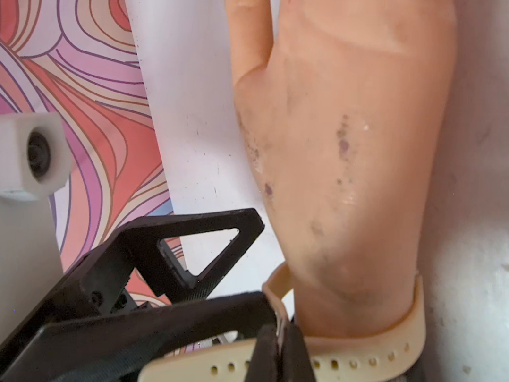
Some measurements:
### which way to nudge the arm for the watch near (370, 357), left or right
right

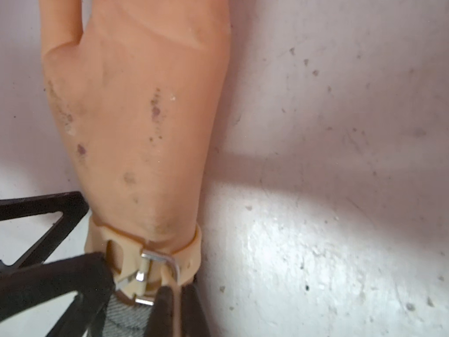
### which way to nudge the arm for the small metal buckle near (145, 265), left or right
left

